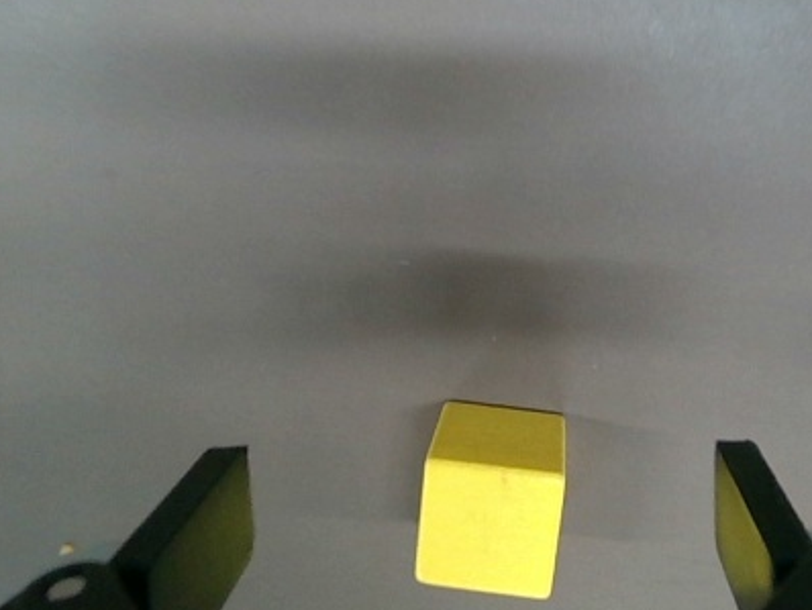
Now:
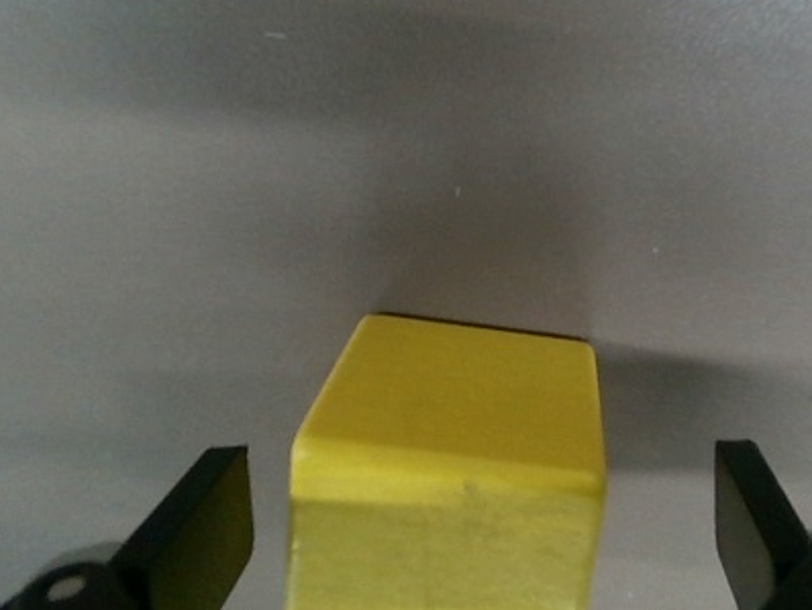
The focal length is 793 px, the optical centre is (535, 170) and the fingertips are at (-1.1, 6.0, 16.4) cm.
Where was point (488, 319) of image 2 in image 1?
[510, 403]
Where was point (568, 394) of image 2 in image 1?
[551, 441]
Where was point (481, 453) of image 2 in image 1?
[509, 465]
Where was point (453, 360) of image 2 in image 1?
[493, 424]
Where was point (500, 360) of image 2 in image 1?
[517, 424]
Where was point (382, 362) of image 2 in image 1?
[459, 424]
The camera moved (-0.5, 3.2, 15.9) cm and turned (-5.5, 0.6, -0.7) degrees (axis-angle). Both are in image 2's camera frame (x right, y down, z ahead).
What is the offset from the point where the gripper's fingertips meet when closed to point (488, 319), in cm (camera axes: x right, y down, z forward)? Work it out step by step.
In image 1: (510, 403)
Lens distortion: small, but there's too little parallax to triangulate reliably
Depth by eye ~ 16.6 cm
Right of the camera = (x - centre x) * depth / focal length = (488 - 535) * 16.6 / 793 = -1.0 cm
Down from the camera = (y - centre y) * depth / focal length = (319 - 170) * 16.6 / 793 = 3.1 cm
Offset = (right, down, depth) - fingertips = (-1.0, 3.1, 16.6) - (-1.1, 6.0, 16.4) = (0.1, -2.9, 0.2) cm
Would the fingertips close on that exact spot? no
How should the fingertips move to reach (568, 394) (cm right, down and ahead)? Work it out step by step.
In image 1: (551, 441)
Lens distortion: small, but there's too little parallax to triangulate reliably
Depth by eye ~ 14.4 cm
Right of the camera = (x - centre x) * depth / focal length = (568 - 535) * 14.4 / 793 = 0.6 cm
Down from the camera = (y - centre y) * depth / focal length = (394 - 170) * 14.4 / 793 = 4.1 cm
Offset = (right, down, depth) - fingertips = (0.6, 4.1, 14.4) - (-1.1, 6.0, 16.4) = (1.7, -1.9, -2.0) cm
Would the fingertips close on that exact spot? no
